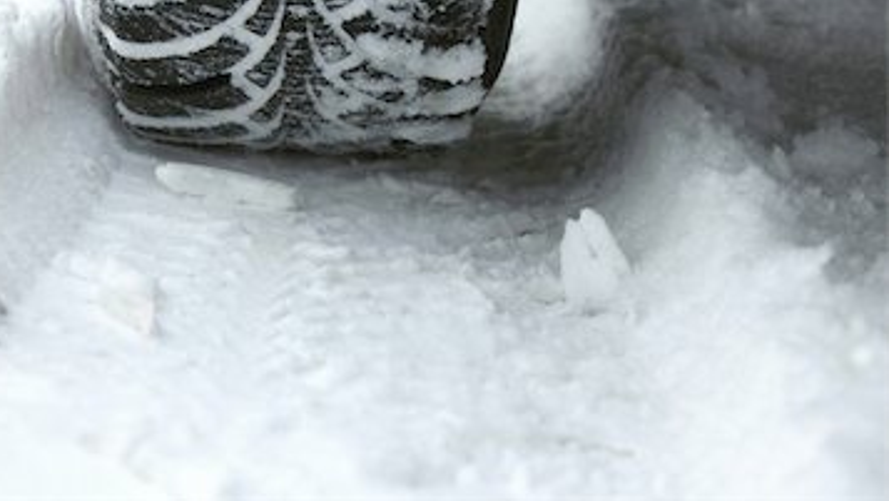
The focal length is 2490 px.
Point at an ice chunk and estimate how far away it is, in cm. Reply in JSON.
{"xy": [227, 185], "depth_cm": 117.8}
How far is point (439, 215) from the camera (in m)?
1.191
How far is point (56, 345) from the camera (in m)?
1.014
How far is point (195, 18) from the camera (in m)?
1.151
